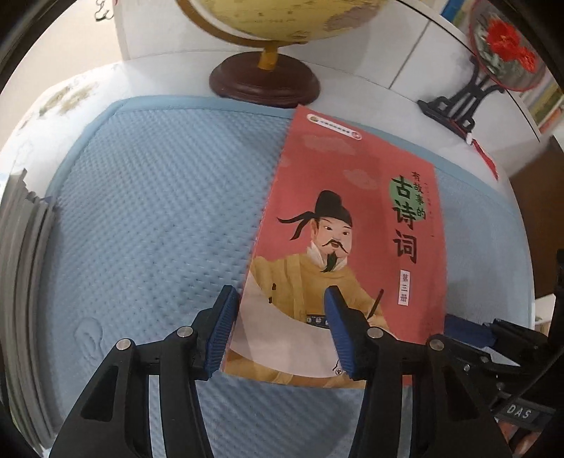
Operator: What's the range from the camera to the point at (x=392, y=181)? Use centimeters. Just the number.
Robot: 16
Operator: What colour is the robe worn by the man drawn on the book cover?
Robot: The man's robe is golden yellow.
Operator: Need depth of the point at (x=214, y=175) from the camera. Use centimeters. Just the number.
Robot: 14
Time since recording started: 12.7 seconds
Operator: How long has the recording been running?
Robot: The recording has been running for 12.7 seconds.
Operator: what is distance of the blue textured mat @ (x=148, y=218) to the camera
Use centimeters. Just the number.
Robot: 12
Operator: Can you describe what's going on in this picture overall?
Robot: A black gripper reaches in from the bottom of the view toward a book with an illustrated man and Chinese characters on its cover. Behind the book is the base of a globe, and a stack of grey items stands at the left edge.
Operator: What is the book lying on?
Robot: The book is lying on a blue textured mat.
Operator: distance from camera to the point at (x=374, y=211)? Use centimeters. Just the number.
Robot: 15
